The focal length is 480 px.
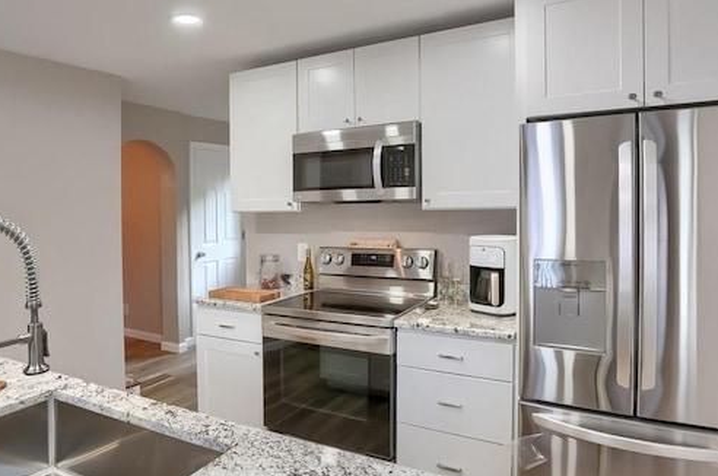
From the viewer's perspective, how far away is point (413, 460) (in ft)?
7.59

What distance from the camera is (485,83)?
2.34m

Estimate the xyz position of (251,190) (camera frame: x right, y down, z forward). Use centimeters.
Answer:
(-69, -31, 307)

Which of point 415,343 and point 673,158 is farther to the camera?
point 415,343

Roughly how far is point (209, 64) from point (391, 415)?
7.82 ft

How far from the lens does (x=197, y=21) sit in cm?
233

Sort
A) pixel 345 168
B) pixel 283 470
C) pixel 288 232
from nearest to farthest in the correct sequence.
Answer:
pixel 283 470 → pixel 345 168 → pixel 288 232

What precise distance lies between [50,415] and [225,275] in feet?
13.4

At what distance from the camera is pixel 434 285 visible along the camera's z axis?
9.32 ft

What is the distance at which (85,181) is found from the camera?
315 centimetres

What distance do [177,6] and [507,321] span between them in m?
2.09

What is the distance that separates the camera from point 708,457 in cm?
169

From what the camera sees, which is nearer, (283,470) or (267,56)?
(283,470)

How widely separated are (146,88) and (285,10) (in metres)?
1.91

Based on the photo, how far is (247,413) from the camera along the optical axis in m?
2.74

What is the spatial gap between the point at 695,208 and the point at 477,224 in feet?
3.79

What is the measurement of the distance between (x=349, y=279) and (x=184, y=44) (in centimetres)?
170

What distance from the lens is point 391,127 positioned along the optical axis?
2.56 meters

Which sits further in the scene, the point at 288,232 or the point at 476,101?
the point at 288,232

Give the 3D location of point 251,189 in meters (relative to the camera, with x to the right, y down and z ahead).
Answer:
(-0.69, -0.32, 3.07)

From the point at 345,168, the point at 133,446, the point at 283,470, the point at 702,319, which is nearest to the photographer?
the point at 283,470

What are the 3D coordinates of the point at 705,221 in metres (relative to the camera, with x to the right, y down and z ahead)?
(1.15, -0.06, 1.68)

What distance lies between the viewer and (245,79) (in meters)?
3.00
